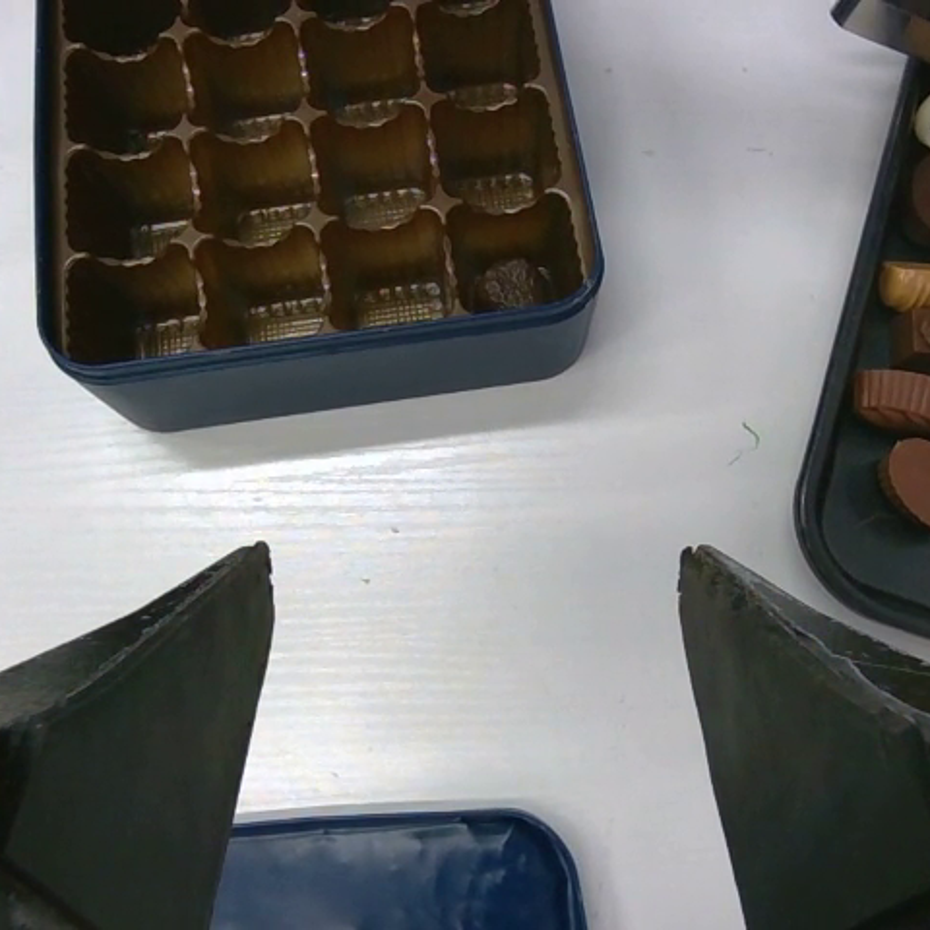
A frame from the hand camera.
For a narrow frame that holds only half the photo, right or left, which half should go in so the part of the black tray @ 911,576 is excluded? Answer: Left
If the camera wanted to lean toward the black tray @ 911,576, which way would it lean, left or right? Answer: Right
